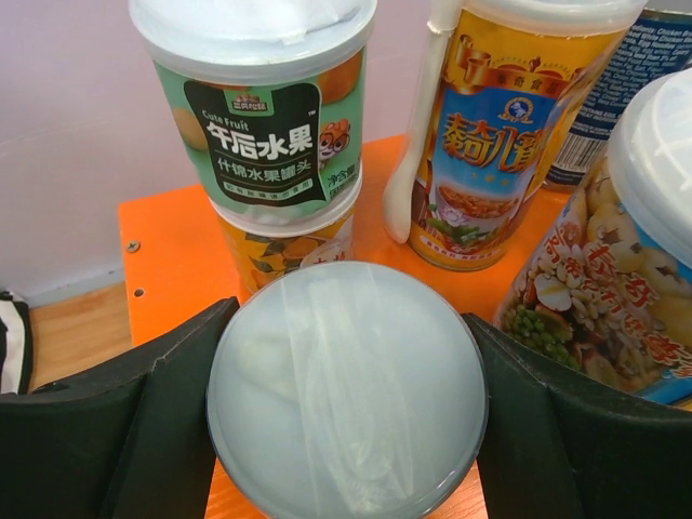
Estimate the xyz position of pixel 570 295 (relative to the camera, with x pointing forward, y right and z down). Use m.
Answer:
(0.120, 0.062, 0.009)

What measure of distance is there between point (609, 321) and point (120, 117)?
20.67 inches

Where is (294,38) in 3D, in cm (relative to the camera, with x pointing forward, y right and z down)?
(10.5, -1.5, -5.6)

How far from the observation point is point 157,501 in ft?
0.286

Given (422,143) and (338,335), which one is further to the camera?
(422,143)

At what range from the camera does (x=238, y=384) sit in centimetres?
10.9

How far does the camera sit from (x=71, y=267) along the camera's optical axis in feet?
2.006

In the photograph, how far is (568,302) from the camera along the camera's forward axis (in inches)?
4.81

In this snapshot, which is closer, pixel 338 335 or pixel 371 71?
pixel 338 335

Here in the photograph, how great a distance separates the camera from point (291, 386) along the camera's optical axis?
107mm

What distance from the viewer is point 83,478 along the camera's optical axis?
2.57 inches

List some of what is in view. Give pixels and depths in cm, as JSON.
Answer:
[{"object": "translucent white lid", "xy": [346, 389], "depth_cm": 10.7}, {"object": "green-labelled can", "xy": [265, 119], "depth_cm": 11.6}]

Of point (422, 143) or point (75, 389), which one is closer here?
point (75, 389)

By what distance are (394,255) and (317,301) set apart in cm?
12.7

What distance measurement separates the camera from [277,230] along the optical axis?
16.4 centimetres

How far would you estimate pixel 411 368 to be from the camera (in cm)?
11.0

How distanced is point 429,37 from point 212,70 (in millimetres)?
80

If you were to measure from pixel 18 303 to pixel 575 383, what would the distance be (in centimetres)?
71.5
